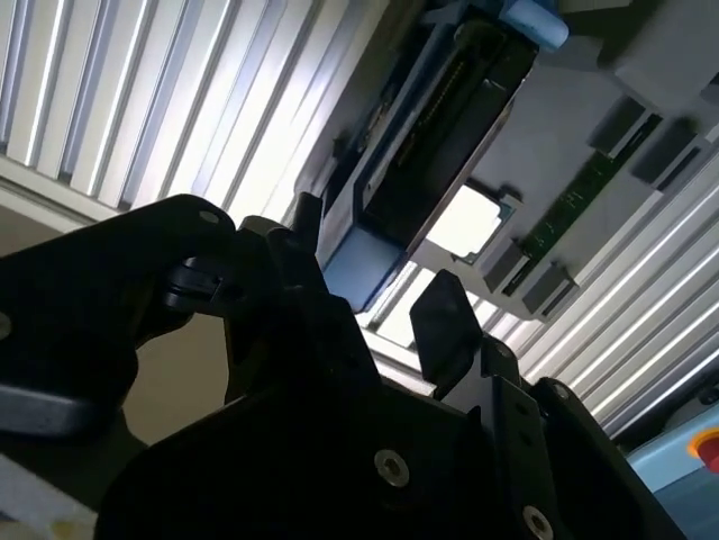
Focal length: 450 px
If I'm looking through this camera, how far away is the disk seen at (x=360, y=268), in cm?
Looks like 14.4 cm.
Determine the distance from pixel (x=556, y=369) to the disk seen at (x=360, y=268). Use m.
Close to 0.295 m.
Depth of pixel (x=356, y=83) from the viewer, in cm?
Around 26.1 cm.
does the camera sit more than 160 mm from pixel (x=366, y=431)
no
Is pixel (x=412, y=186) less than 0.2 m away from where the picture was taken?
yes
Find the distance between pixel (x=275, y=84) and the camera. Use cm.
Maybe 26.4 cm.
